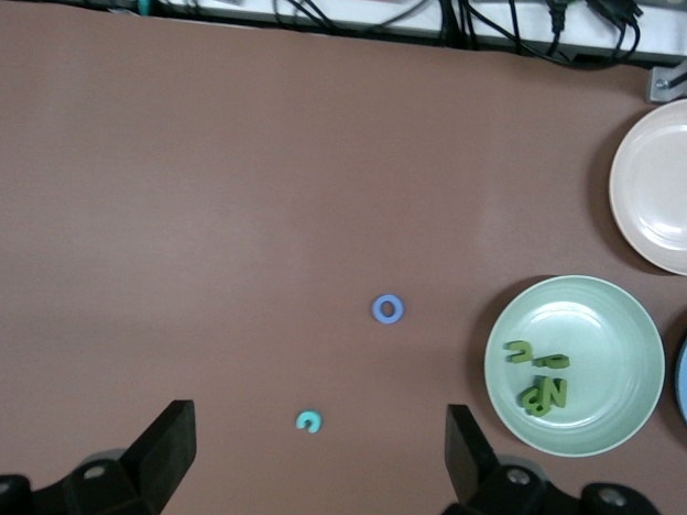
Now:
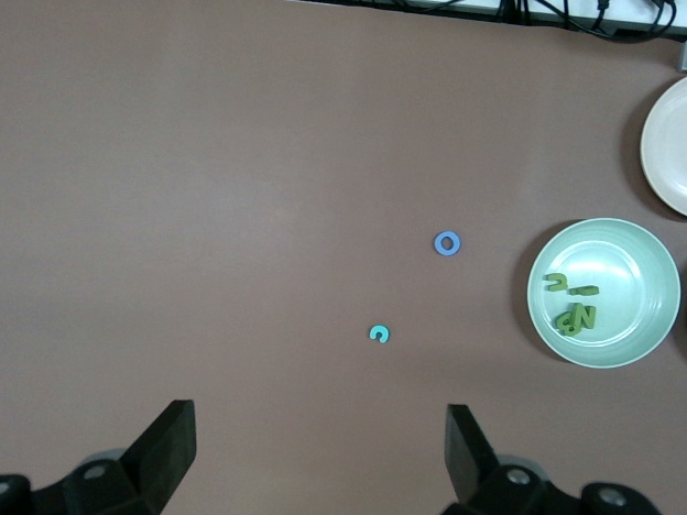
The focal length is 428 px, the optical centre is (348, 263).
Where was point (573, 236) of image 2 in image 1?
[537, 296]
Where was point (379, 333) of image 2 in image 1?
[308, 422]
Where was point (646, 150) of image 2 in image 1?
[616, 192]
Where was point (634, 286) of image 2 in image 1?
[611, 354]
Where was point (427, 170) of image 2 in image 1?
[361, 220]
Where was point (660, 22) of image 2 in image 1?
[622, 47]
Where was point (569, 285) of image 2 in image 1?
[535, 355]
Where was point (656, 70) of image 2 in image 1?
[622, 101]
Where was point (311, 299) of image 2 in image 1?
[224, 381]
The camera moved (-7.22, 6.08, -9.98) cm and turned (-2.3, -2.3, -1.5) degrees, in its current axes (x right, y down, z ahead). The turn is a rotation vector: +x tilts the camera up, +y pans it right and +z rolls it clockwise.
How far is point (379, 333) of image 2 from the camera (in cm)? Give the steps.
Same point in image 1: (308, 422)
Lens distortion: small
With the camera's turn undone = (308, 422) rotated by (2.3, 2.3, 1.5) degrees = (322, 401)
Parallax in y = 401 - 333 = 68 px
Pixels from centre = 401 - 263 = 138 px
Depth = (focal length · move down - pixels from centre · move ahead) / parallax = (428 · 6.08 - 138 · (-9.98)) / 68 = (2602.24 - (-1377.24)) / 68 = 3979.48 / 68 = 58.5 cm
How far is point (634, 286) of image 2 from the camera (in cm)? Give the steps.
Same point in image 1: (611, 354)
Lens distortion: small
With the camera's turn undone = (611, 354) rotated by (2.3, 2.3, 1.5) degrees = (631, 345)
Parallax in y = 345 - 286 = 59 px
Pixels from centre = 345 - 263 = 82 px
Depth = (focal length · move down - pixels from centre · move ahead) / parallax = (428 · 6.08 - 82 · (-9.98)) / 59 = (2602.24 - (-818.36)) / 59 = 3420.6 / 59 = 58.0 cm
